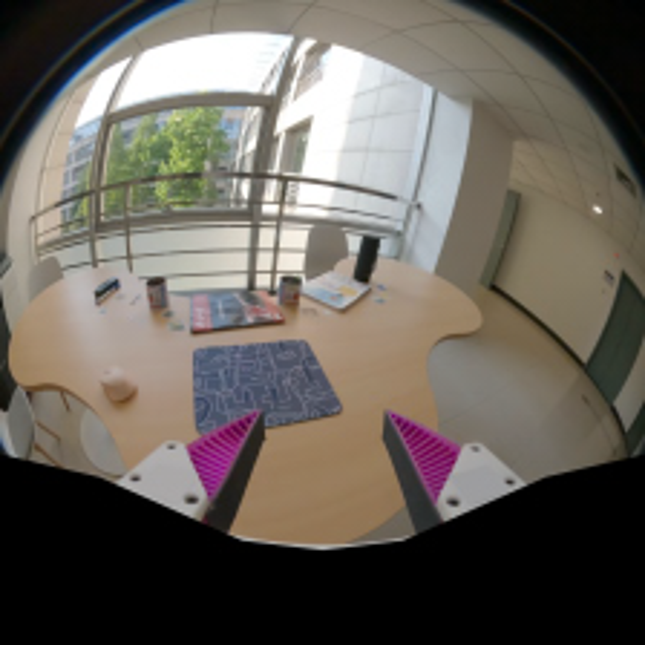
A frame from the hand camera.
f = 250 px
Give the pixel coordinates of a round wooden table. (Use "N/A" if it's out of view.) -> (375, 361)
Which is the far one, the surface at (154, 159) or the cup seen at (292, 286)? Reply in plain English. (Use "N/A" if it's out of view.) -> The surface at (154, 159) is the farther one.
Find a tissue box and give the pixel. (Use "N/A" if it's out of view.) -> N/A
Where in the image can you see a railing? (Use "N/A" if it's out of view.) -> (203, 203)
